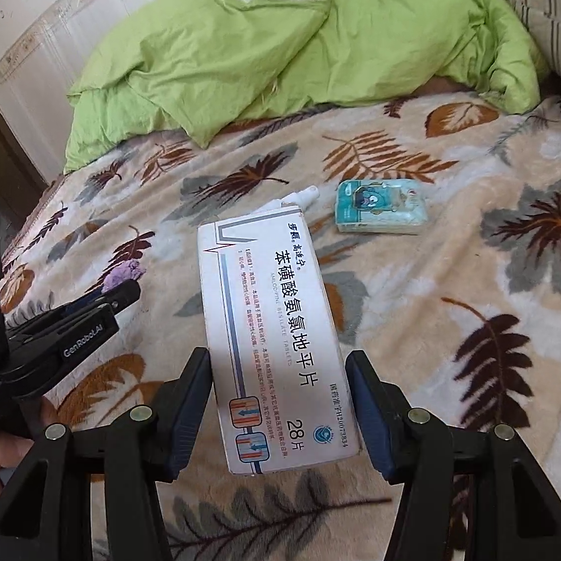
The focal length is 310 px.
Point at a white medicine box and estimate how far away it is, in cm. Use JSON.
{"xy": [272, 339], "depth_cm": 11.2}
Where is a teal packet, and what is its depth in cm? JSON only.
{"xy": [380, 207], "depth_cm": 24.3}
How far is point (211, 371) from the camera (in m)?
0.110
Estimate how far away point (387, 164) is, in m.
0.311
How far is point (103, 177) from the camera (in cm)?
52.3
